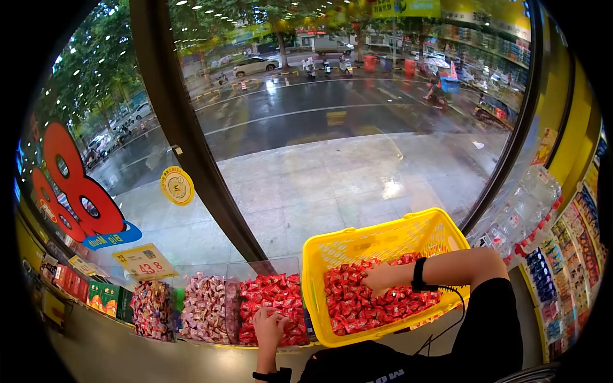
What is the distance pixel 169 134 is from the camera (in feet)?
1.048

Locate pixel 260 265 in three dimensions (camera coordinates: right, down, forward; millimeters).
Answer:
(-216, 270, 744)

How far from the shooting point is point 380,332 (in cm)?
34.3

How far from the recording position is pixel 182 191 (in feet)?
1.097

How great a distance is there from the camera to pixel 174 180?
1.053ft

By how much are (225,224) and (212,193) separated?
0.425 ft

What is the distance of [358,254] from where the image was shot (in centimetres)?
62.1

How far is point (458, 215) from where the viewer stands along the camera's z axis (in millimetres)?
1973

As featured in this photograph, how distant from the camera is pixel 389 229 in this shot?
1.836ft

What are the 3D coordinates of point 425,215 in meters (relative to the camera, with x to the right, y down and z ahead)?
(0.344, 0.051, 0.535)

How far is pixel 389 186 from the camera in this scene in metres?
2.358

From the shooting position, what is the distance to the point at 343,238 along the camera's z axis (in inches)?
21.46

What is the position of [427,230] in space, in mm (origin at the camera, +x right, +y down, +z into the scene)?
(398, 109, 597)
